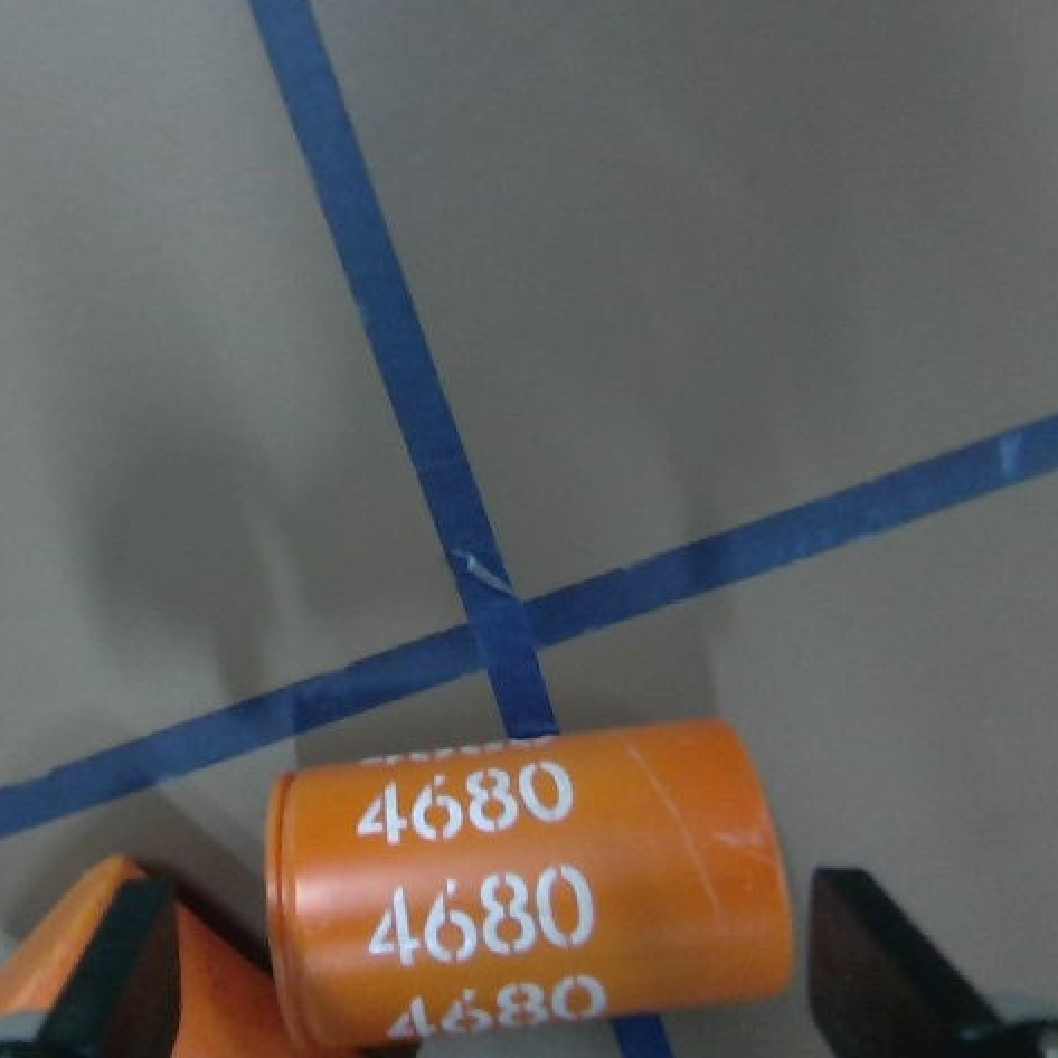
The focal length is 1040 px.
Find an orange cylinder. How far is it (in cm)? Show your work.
Pixel: (580, 877)
Opposite edges: (270, 913), (778, 853)
Apparent size = √((778 - 270)² + (913 - 853)²) = 512 px
Physical size ≈ 7.9 cm
Depth = focal length · physical size / apparent size = 1040 · 7.9 / 512 = 16.0 cm
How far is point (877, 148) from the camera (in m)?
0.18
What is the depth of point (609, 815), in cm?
16.3
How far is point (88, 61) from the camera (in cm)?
18.2
